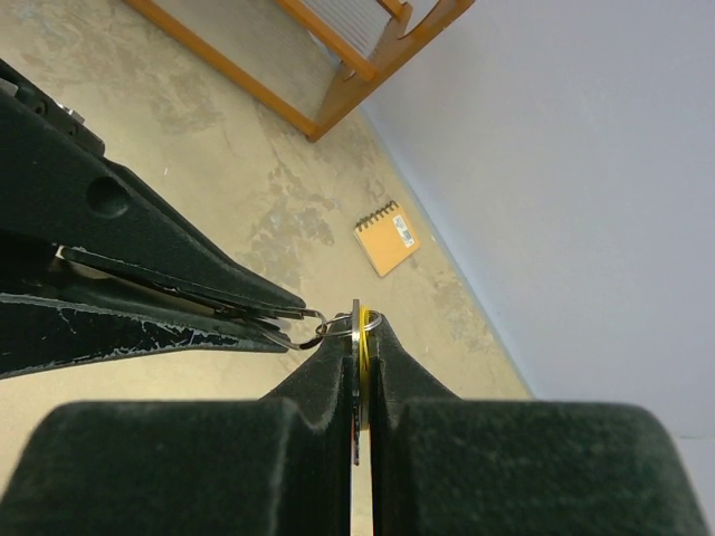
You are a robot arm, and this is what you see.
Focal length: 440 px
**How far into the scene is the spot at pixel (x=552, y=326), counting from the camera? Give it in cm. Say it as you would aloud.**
seventy-three centimetres

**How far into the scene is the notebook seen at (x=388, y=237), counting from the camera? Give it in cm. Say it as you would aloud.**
sixty-six centimetres

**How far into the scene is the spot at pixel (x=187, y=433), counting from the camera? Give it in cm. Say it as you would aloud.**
three centimetres

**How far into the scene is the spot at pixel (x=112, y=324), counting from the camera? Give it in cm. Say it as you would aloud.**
ten centimetres

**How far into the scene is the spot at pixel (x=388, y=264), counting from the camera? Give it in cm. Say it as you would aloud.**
sixty-five centimetres

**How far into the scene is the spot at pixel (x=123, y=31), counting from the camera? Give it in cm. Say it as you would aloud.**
forty-nine centimetres

